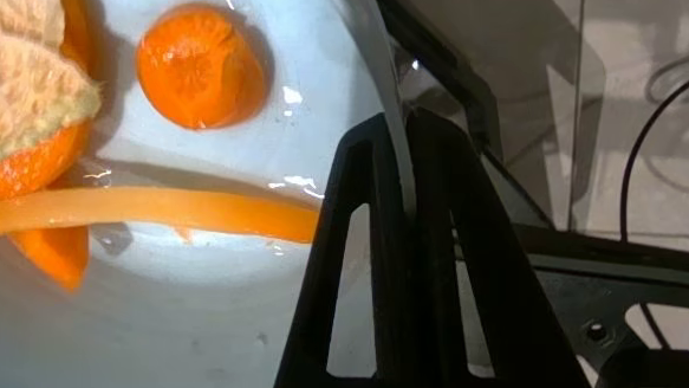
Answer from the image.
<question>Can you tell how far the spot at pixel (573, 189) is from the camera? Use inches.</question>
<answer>31.7</answer>
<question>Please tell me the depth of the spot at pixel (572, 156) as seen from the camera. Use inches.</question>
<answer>31.0</answer>
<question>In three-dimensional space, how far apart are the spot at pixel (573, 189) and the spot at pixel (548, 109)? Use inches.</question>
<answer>3.8</answer>
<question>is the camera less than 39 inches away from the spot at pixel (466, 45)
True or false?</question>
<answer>true</answer>
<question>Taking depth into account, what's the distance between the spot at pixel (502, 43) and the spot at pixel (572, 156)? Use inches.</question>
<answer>5.6</answer>
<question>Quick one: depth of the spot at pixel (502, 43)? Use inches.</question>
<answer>29.4</answer>
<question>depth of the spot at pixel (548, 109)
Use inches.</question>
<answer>30.3</answer>
